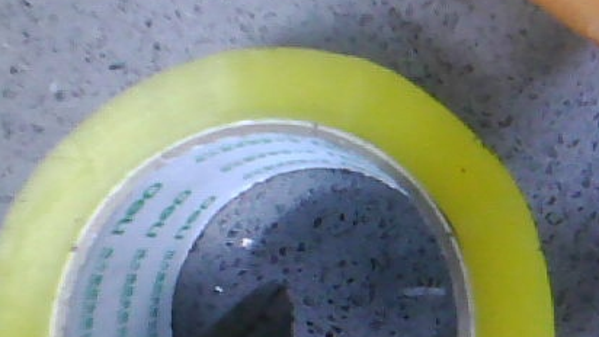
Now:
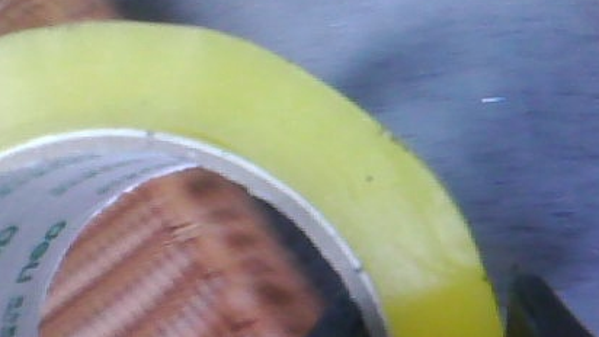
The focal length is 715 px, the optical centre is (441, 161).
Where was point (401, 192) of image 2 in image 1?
moved
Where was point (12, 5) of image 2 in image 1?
out of view
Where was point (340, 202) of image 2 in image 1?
moved
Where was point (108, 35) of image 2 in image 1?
moved
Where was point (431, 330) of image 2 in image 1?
moved
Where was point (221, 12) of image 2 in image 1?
out of view
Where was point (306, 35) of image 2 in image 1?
out of view
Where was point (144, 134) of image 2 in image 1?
moved
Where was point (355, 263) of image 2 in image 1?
moved
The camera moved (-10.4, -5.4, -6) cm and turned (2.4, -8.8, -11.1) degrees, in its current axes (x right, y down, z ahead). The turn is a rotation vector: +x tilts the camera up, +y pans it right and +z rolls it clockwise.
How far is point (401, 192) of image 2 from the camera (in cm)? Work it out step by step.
Same point in image 1: it moved, so can't triangulate
Estimated depth: about 9.6 cm
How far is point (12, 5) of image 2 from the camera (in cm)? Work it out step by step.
Same point in image 1: out of view, so can't triangulate
Estimated depth: about 30.8 cm
